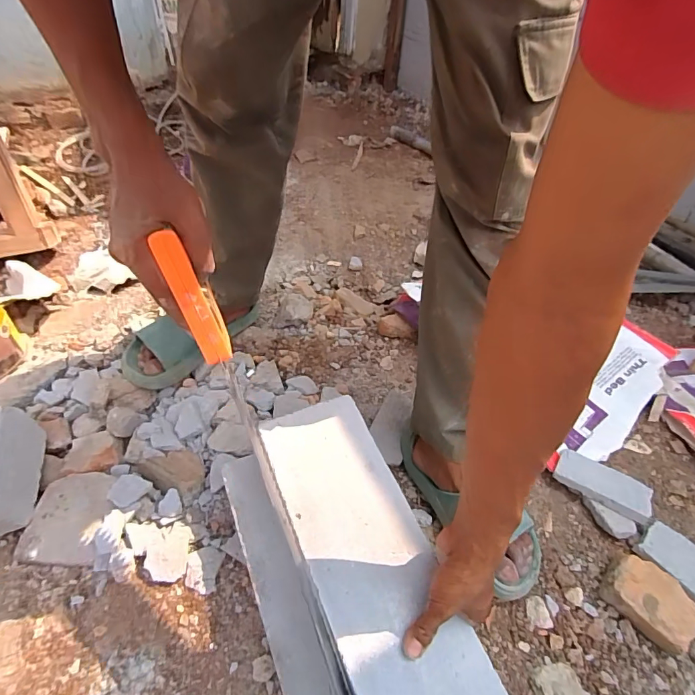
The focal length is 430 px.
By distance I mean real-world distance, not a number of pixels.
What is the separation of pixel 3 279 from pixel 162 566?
0.843 meters

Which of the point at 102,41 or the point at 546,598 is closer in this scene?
the point at 102,41

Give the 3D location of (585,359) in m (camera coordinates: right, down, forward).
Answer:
(0.145, 0.008, 0.254)

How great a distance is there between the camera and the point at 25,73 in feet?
4.658

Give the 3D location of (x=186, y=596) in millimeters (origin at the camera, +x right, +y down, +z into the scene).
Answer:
(-213, 333, 568)

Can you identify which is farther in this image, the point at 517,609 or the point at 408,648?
the point at 517,609

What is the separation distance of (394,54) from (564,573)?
218.7 centimetres

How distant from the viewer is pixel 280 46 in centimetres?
53.6

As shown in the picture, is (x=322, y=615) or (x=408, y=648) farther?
(x=322, y=615)

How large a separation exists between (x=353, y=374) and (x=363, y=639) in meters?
0.521

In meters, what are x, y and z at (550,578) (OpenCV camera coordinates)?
(0.297, 0.338, 0.601)

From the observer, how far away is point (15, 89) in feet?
4.674

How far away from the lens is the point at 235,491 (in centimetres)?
58.5

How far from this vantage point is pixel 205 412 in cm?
75.5

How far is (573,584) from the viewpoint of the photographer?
590 mm

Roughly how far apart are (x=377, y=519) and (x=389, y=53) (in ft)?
7.083

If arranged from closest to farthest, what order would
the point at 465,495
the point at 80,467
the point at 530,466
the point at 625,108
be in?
1. the point at 625,108
2. the point at 530,466
3. the point at 465,495
4. the point at 80,467

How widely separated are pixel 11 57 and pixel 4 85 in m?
0.084

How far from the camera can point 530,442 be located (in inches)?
12.24

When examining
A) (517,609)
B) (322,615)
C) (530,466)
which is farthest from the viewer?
(517,609)

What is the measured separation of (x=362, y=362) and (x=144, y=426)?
1.388 ft

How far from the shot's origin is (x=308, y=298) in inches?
40.39

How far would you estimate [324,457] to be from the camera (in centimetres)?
54.7
